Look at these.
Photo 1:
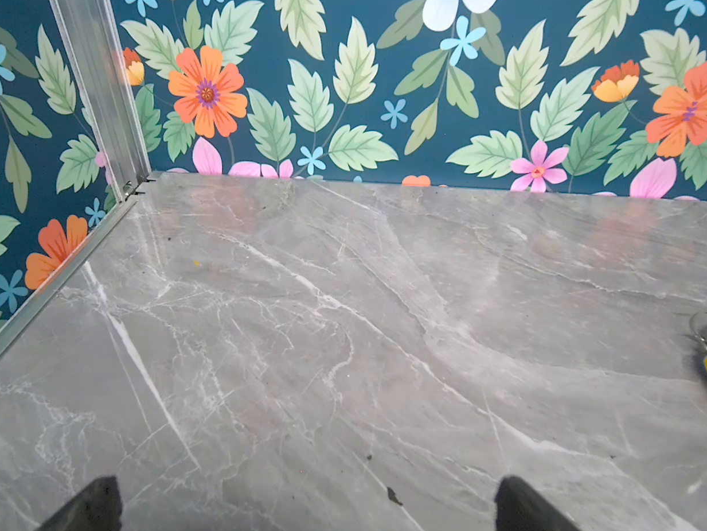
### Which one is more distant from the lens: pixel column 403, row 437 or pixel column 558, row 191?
pixel column 558, row 191

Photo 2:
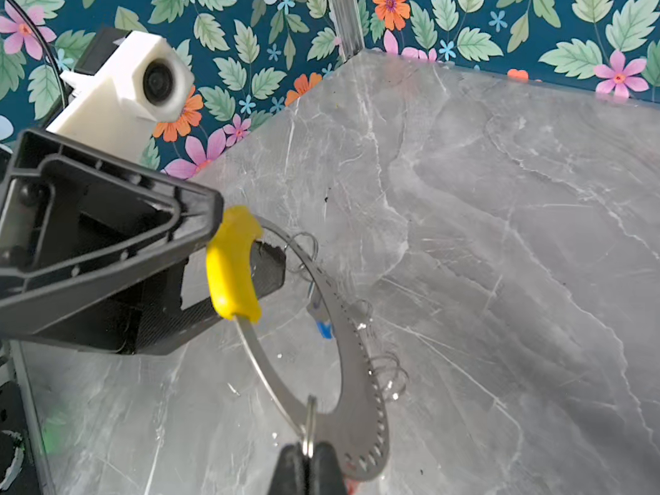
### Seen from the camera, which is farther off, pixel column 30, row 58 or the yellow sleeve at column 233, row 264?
pixel column 30, row 58

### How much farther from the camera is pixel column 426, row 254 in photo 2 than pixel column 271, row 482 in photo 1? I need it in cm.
26.3 centimetres

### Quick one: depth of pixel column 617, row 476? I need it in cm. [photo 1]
20.1 centimetres

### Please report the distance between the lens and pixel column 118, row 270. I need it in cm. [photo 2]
13.1 centimetres

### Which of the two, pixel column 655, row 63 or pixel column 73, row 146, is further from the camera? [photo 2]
pixel column 655, row 63

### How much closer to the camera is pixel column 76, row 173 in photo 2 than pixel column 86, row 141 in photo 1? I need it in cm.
25.3 centimetres

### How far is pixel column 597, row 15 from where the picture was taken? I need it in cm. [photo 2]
51.4 centimetres

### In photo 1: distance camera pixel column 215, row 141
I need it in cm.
44.3 centimetres

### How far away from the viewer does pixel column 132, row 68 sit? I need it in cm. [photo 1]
40.3 centimetres

